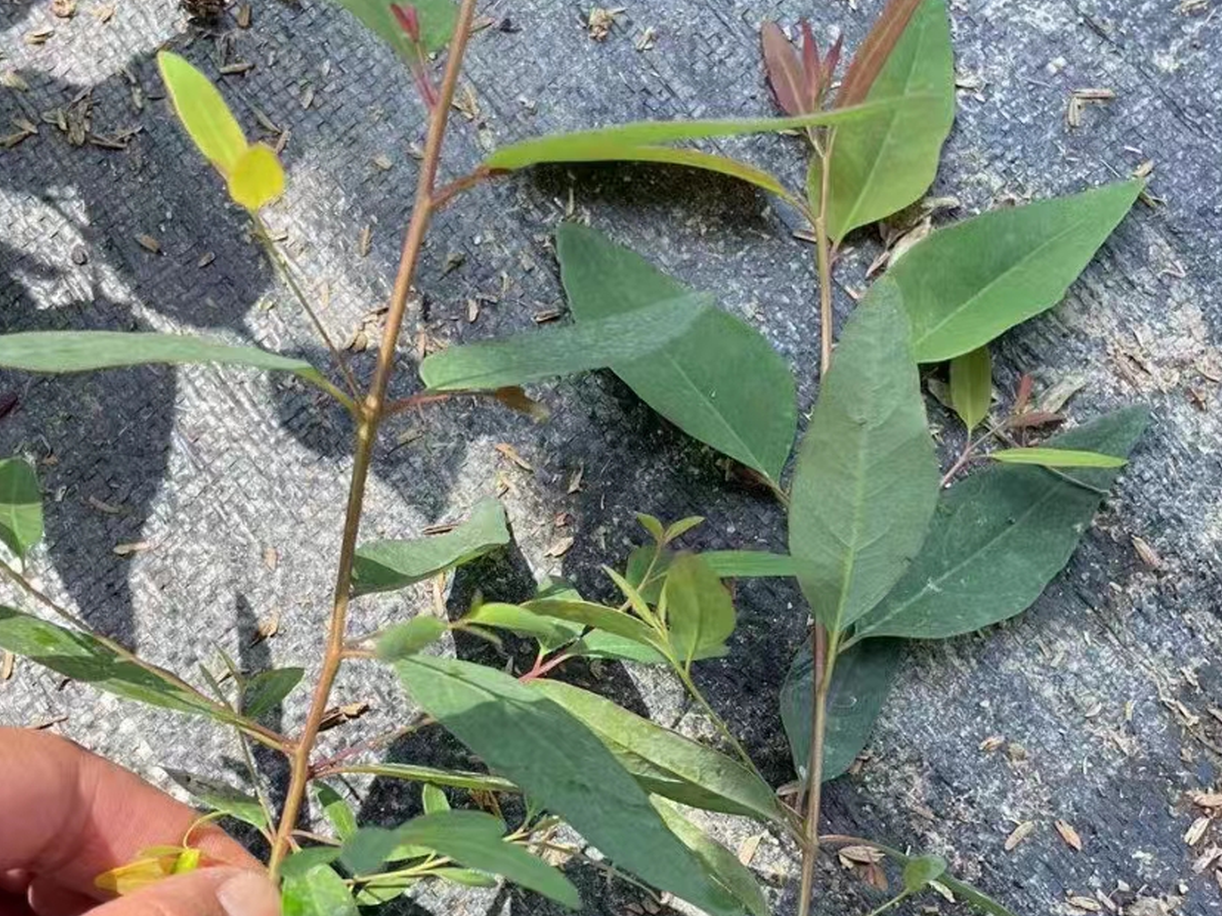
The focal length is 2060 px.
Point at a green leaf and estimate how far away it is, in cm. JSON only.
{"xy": [681, 135], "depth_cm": 31.6}
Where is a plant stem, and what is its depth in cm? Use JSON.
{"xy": [374, 405], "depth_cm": 35.8}
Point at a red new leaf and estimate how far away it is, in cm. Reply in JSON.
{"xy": [885, 30], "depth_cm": 45.6}
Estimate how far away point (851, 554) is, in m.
0.42
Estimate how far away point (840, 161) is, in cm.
47.3
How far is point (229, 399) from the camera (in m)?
0.51
